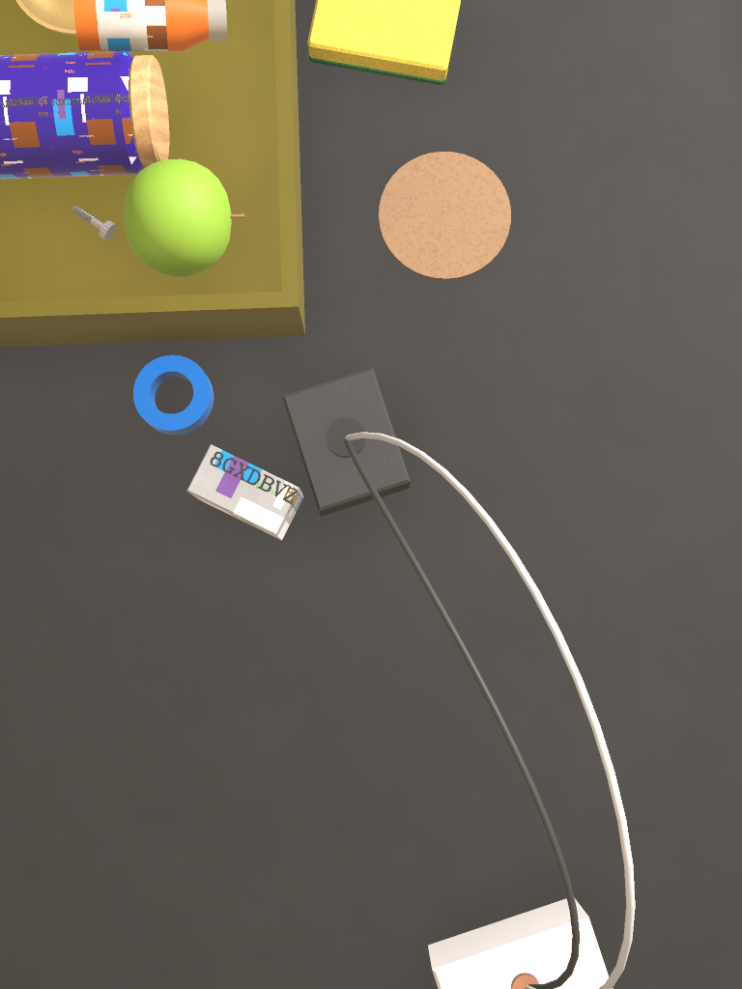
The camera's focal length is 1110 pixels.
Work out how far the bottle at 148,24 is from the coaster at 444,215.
Roughly 25.2cm.
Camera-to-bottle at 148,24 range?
Roughly 77.4cm from the viewpoint.
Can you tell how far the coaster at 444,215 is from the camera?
The coaster at 444,215 sits about 84.4cm away.
